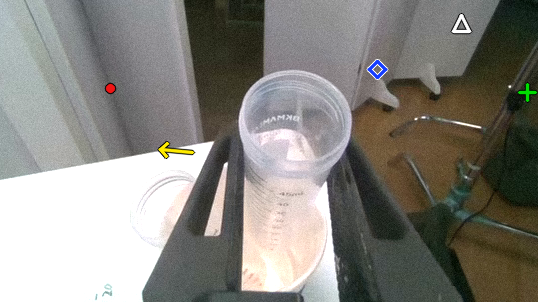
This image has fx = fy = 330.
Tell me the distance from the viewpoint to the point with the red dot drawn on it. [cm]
98.0 cm.
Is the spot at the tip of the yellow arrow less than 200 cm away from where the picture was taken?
Yep.
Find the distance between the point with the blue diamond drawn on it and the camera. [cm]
143.9 cm.
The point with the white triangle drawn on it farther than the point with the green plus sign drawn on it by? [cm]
83.9 cm.
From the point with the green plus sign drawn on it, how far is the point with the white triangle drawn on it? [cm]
102.7 cm.
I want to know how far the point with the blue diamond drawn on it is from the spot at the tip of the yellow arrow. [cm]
97.8 cm.
